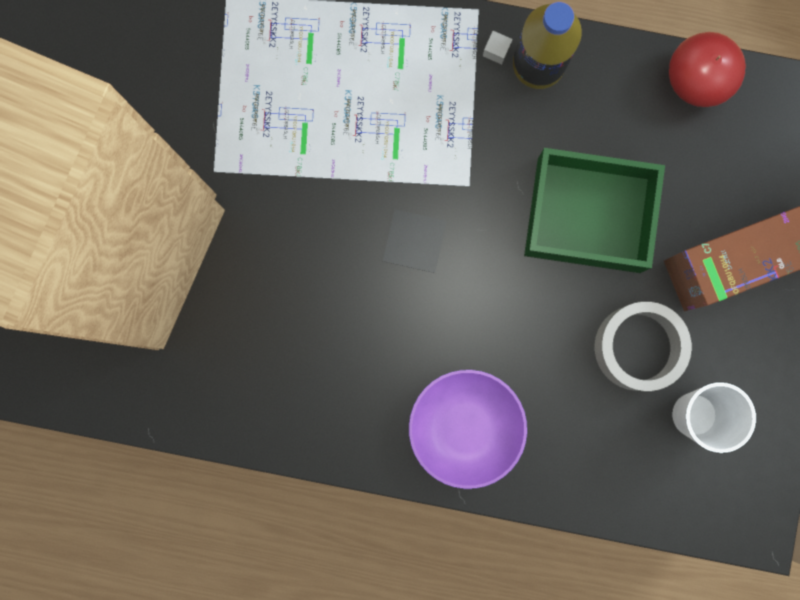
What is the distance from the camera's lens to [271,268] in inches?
49.13

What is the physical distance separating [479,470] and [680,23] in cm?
123.2

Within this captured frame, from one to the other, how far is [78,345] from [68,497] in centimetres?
88.7

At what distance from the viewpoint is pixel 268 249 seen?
49.20 inches

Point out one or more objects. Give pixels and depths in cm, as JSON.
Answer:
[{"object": "bowl", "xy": [468, 429], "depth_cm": 122.9}, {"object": "block", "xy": [497, 47], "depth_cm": 124.3}]

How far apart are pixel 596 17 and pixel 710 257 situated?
107.5 centimetres

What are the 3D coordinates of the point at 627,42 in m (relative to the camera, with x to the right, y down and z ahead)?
(0.267, -0.302, 1.269)

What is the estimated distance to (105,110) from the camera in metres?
0.772

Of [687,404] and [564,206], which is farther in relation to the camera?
[564,206]

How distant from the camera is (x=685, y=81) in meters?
1.205

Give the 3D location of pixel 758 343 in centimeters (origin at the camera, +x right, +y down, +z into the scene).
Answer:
(41.1, 5.0, 124.1)

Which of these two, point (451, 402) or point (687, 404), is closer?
point (687, 404)

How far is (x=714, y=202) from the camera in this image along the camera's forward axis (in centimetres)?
125.4

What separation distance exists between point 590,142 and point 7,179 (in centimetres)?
70.8

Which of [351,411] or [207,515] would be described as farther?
[207,515]

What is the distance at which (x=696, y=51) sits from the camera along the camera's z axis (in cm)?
119.5

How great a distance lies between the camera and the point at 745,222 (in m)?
1.252

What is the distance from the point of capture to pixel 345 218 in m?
1.252
